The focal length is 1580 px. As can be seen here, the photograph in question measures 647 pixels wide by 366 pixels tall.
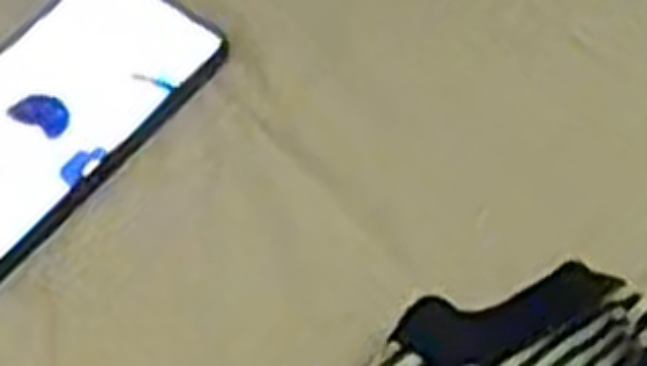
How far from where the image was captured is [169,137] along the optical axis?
674mm

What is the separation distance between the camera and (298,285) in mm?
630

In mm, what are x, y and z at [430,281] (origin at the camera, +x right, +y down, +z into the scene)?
(43, 40, 635)

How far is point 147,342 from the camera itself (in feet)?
2.03

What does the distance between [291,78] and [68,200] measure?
0.11 meters

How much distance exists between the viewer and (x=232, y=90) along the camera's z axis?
0.69 meters

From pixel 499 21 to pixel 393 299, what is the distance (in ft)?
0.48

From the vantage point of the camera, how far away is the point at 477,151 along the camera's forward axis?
666 millimetres

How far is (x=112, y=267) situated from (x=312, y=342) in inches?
3.42

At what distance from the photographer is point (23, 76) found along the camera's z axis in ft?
2.24

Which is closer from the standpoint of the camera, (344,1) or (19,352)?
(19,352)

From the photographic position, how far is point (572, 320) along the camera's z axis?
1.981 ft

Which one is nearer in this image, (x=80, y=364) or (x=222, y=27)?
(x=80, y=364)

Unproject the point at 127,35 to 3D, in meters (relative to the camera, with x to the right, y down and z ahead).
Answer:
(-0.085, -0.064, 0.695)

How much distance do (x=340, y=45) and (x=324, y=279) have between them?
11.8cm

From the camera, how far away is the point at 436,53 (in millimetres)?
692

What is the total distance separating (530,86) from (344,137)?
8.5 cm

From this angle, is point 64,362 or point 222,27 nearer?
point 64,362

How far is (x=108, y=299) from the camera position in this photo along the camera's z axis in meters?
0.63

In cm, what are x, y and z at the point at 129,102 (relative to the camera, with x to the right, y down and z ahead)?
(-8.2, -3.4, 67.9)

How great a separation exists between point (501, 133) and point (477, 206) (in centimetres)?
3.8
